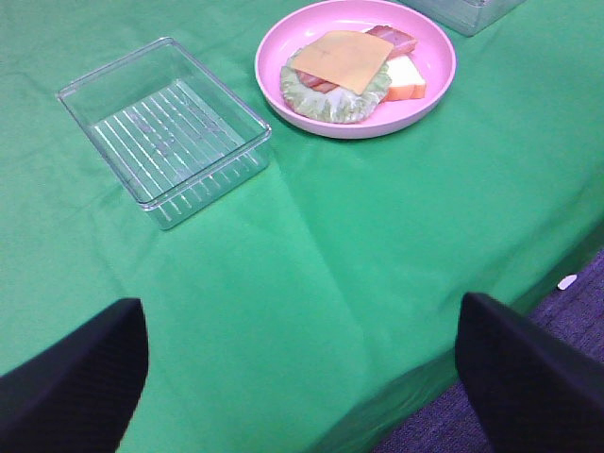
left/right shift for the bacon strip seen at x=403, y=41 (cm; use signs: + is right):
+11.7
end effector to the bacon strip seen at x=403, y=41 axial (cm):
43.0
